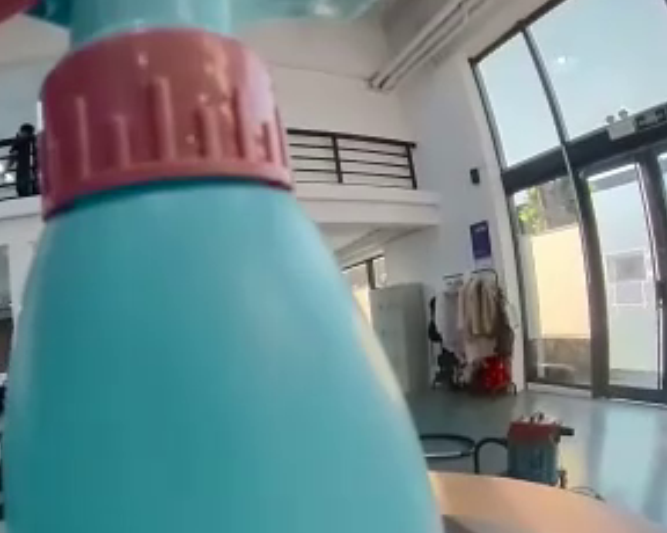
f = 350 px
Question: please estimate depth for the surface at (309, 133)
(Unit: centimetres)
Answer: 452.8 centimetres.

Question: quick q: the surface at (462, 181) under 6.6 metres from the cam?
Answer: Yes.

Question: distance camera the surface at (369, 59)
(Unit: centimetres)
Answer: 523.7 centimetres.

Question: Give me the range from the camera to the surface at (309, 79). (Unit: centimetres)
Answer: 487.9 centimetres.

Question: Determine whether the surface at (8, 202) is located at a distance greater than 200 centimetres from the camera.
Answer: Yes.

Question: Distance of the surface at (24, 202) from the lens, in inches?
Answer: 106.4 inches.

